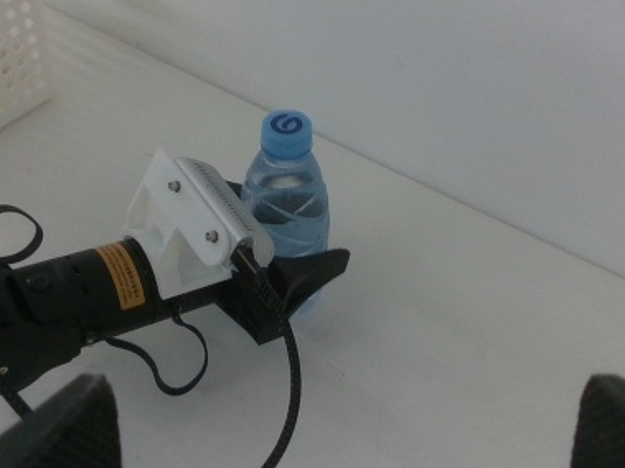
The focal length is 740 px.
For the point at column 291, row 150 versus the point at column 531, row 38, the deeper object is the point at column 531, row 38.
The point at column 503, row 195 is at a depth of twenty-five inches.
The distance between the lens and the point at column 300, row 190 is eighteen inches.
